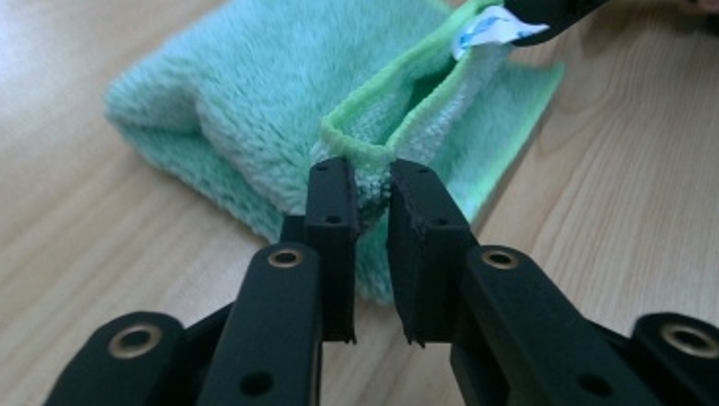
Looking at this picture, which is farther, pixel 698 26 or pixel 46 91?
pixel 698 26

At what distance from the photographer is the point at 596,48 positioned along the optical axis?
0.675ft

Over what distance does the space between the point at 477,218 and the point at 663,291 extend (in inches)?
2.43

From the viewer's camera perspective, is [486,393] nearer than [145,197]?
Yes

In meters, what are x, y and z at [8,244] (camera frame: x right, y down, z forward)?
(-0.112, 0.013, 0.129)

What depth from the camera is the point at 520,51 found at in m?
0.200

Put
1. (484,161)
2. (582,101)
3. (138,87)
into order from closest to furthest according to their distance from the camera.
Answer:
(138,87)
(484,161)
(582,101)

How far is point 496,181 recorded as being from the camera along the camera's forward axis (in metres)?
0.155

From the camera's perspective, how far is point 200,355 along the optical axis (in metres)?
0.063

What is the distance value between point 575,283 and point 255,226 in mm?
104

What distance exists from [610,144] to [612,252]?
5.0cm

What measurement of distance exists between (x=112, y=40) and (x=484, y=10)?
15.8 cm

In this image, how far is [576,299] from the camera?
135 millimetres

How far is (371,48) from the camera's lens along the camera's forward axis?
0.162 m

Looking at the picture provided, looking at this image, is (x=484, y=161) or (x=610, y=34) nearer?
(x=484, y=161)

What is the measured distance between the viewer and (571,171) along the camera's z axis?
0.535 ft

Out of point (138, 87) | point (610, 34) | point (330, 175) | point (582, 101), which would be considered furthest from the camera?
point (610, 34)

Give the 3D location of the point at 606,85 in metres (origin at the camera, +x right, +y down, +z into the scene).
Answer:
(0.109, -0.052, 0.192)

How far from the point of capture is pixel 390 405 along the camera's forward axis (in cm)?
11.4

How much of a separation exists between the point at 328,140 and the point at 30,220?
10.6 cm

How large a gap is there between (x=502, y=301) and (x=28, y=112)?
0.184m

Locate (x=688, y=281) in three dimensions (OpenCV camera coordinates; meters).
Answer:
(0.107, 0.025, 0.142)

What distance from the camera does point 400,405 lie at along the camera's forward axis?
0.115 meters
